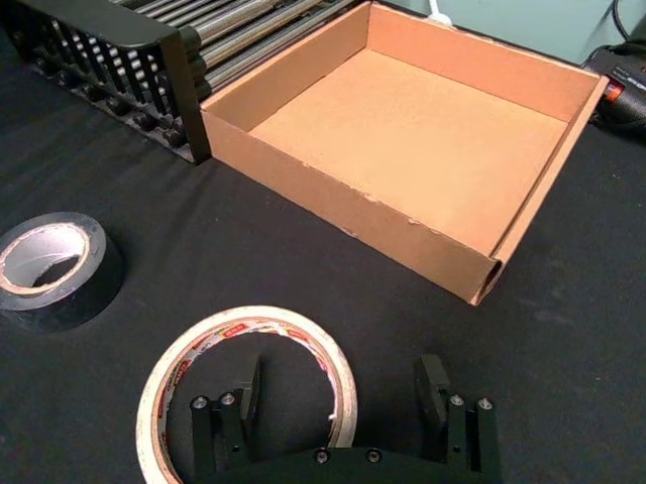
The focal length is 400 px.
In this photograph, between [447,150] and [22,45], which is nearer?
[447,150]

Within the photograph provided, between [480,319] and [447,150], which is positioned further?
[447,150]

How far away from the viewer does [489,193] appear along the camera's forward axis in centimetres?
25.6

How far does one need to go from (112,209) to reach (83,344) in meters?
0.091

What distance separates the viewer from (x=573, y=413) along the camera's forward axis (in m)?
0.174

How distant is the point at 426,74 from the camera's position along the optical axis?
341 mm

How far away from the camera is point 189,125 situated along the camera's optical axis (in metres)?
0.245

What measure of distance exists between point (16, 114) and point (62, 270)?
0.570 feet

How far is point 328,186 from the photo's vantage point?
0.705ft

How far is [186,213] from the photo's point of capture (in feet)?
0.801

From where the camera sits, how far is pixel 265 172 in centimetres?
24.6

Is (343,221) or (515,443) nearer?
(515,443)

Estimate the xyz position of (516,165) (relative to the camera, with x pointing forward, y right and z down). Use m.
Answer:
(0.272, 0.131, -0.057)

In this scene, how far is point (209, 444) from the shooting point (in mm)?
141

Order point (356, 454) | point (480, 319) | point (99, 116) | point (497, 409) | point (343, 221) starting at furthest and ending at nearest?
point (99, 116)
point (343, 221)
point (480, 319)
point (497, 409)
point (356, 454)

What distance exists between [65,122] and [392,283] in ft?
0.899

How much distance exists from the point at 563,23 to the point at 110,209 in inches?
15.82

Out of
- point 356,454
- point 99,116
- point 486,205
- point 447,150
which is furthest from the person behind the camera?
point 99,116

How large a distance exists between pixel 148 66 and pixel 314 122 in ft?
0.382

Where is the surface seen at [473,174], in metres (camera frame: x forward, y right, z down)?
(0.266, 0.100, -0.049)

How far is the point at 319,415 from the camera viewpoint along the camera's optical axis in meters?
0.174

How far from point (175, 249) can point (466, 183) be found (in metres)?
0.188

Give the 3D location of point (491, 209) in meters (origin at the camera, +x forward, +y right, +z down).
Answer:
(0.248, 0.104, -0.024)
